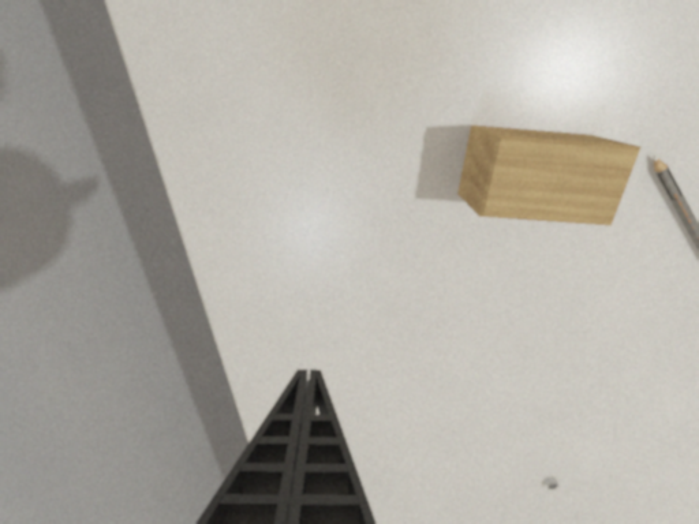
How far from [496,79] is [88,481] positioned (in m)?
0.507

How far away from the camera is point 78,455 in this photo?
39.7cm

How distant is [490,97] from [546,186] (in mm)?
59

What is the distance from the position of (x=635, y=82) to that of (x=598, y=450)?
0.282 metres

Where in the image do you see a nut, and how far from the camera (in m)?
(552, 483), 0.336 m

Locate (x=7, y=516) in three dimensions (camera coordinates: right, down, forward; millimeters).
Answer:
(-272, 202, 317)

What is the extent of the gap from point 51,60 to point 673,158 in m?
0.560

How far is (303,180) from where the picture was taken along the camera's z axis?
0.228 metres

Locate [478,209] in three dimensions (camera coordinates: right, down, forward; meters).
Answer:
(0.063, -0.026, 0.196)

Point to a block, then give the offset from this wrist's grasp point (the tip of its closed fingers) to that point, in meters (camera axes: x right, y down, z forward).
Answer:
(545, 175), offset (0.102, -0.075, 0.074)

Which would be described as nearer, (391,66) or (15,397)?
(391,66)

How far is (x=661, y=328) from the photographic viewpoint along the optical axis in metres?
0.276

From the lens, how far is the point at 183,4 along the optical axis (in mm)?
191

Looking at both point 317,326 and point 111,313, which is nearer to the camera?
point 317,326

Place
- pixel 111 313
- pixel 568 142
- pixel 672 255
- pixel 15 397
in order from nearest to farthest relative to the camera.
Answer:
pixel 568 142
pixel 672 255
pixel 15 397
pixel 111 313

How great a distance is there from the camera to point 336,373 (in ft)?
0.947

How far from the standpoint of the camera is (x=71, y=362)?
0.402 metres

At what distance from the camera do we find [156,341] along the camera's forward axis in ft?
1.848

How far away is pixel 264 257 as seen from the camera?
24.8cm
